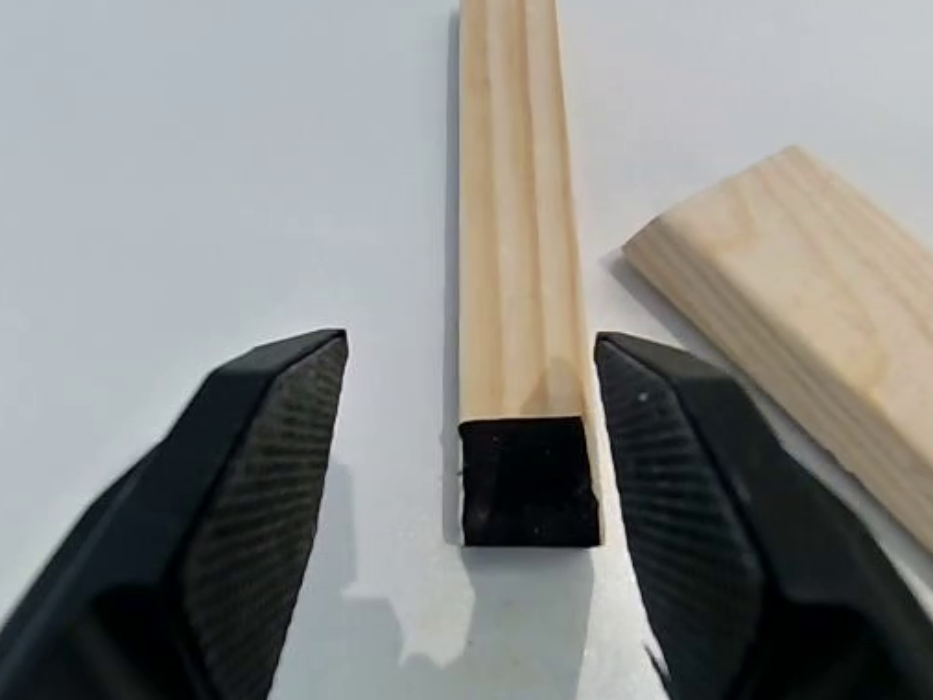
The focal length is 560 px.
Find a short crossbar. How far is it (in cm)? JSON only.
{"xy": [519, 271], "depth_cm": 12.8}
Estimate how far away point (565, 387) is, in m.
0.117
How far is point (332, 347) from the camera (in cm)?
9.2
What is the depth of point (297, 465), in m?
0.079
